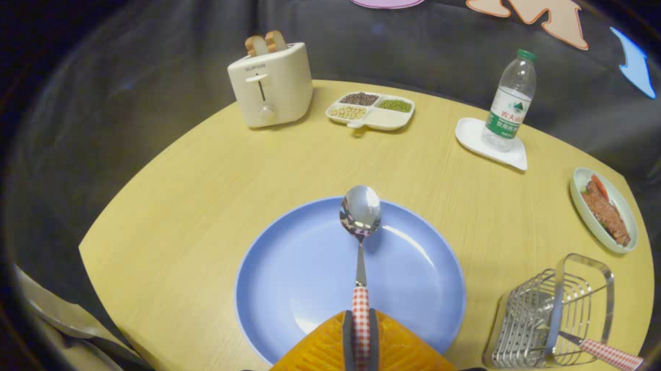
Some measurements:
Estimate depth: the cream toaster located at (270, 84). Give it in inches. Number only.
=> 15.0
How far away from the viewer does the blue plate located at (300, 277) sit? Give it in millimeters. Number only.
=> 217
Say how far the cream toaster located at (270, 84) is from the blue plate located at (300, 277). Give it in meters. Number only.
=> 0.358
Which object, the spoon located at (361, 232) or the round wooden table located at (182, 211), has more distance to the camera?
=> round wooden table
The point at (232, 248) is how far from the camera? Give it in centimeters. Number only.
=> 26.4
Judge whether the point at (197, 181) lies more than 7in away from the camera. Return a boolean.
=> True
